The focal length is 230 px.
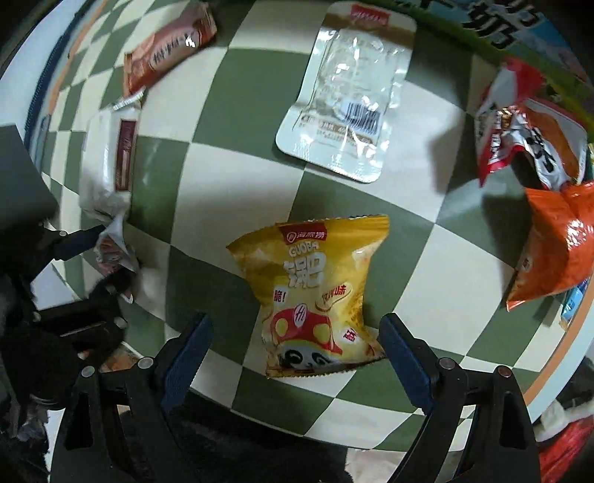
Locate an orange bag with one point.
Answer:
(557,242)

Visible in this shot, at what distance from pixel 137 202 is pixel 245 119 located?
0.103 meters

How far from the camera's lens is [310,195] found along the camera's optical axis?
11.4 cm

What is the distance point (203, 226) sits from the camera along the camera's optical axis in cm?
13.2

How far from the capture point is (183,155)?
12.3 centimetres

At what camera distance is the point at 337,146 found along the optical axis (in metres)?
0.104

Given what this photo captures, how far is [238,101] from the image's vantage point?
0.354ft

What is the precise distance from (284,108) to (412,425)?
260 mm

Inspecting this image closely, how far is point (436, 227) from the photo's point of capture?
0.103 metres

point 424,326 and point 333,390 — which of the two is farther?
point 333,390

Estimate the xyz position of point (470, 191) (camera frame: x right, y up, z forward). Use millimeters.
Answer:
(93, 32, 93)

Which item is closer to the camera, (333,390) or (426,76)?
(426,76)

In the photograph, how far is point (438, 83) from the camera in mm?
81

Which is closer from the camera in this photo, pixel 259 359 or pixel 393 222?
pixel 393 222

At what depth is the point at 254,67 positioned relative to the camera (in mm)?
100

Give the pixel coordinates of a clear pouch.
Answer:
[345,93]

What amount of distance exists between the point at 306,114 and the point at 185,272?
0.124 m

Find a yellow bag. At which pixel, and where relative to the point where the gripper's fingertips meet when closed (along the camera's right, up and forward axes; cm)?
(316, 294), offset (0.8, 1.7, -2.5)

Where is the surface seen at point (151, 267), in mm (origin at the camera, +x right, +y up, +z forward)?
(-111, -12, 151)

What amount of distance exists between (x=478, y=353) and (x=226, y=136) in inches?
8.65
